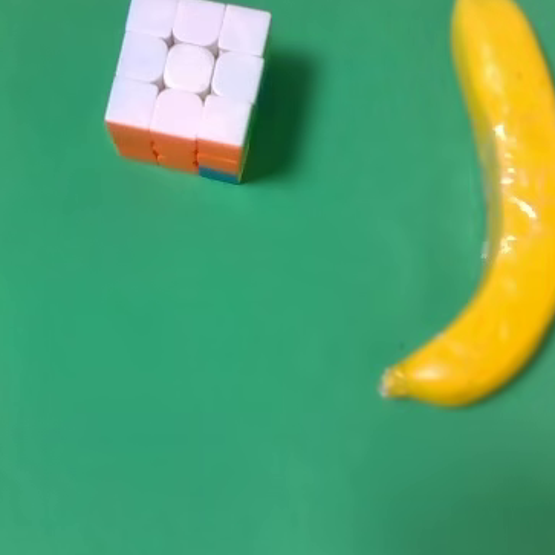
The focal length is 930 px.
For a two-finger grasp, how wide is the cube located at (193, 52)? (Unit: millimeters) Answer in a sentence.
From the image, the width of the cube located at (193, 52) is estimated at 57 mm.
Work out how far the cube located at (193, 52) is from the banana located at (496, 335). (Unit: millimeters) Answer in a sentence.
From the cube located at (193, 52) to the banana located at (496, 335) it is 166 mm.
